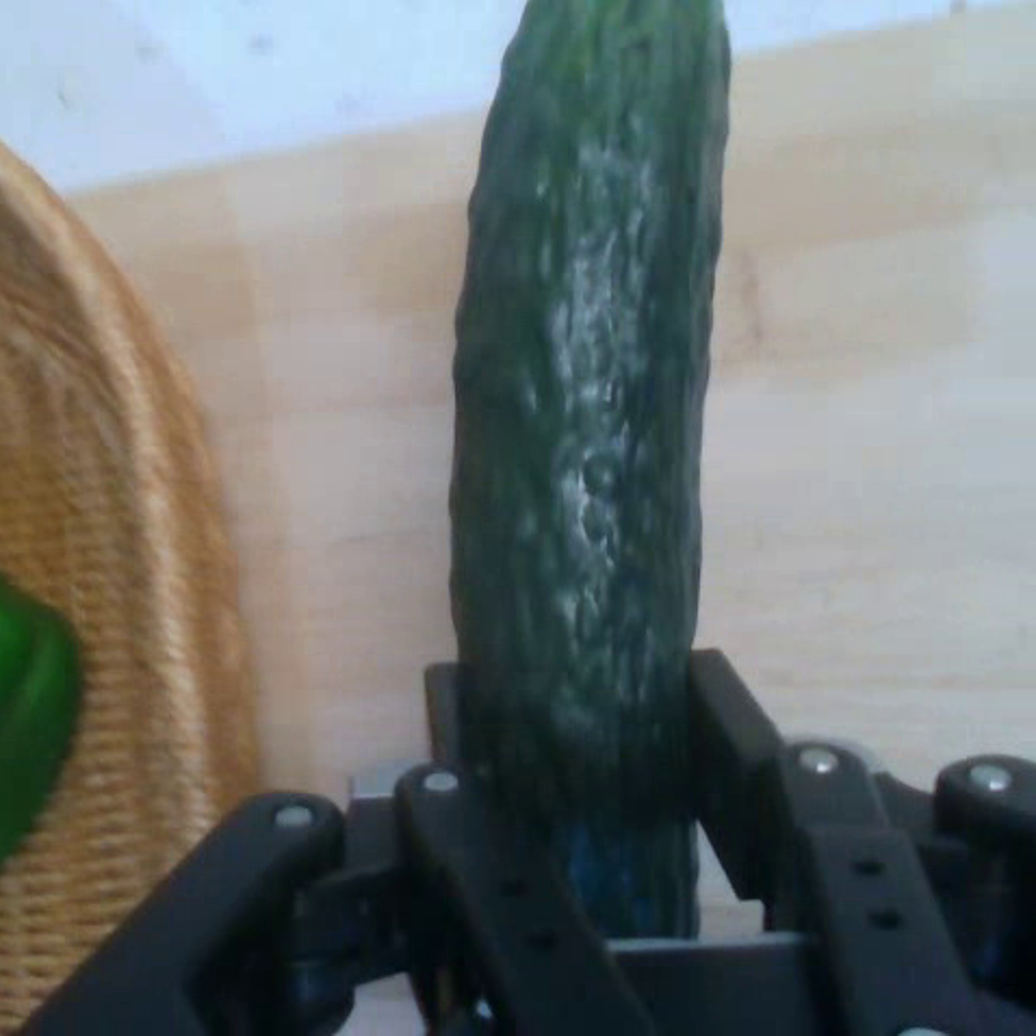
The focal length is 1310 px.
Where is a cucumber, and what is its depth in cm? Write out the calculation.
Pixel: (594, 211)
Endpoints: (454, 457), (699, 467)
Span in the image = √((699 − 454)² + (467 − 457)²) = 245 px
Actual span ≈ 3.3 cm
Distance = focal length × actual span / span in the image = 1310 × 3.3 / 245 = 17.6 cm
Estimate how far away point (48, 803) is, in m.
0.35
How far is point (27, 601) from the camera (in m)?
0.33
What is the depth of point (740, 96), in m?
0.30
